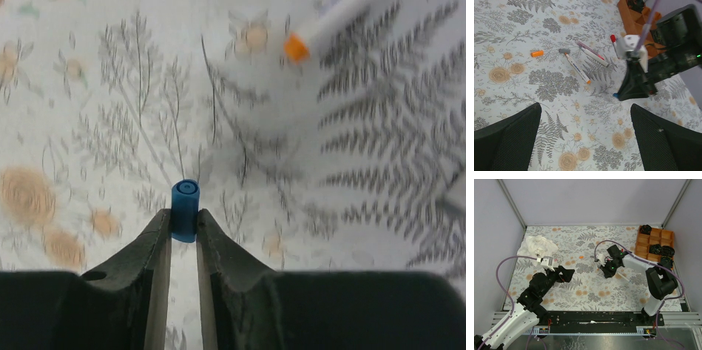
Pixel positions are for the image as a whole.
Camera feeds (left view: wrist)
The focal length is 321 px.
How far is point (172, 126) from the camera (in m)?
0.167
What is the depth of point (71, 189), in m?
0.193
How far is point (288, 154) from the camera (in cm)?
16.1
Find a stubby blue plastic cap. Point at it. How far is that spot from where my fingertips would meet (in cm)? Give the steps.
Where the fingertips would meet: at (183, 215), depth ≈ 14.9 cm
Stubby blue plastic cap: at (184, 205), depth ≈ 13.6 cm
Forward = object depth - fingertip depth = 13.6 - 14.9 = -1.3 cm
Right of the fingertips ≈ 0.0 cm
Down from the fingertips ≈ -0.6 cm
Total distance = √(forward² + right² + down²) = √((-1.3)² + 0.0² + (-0.6)²) = 1.4 cm
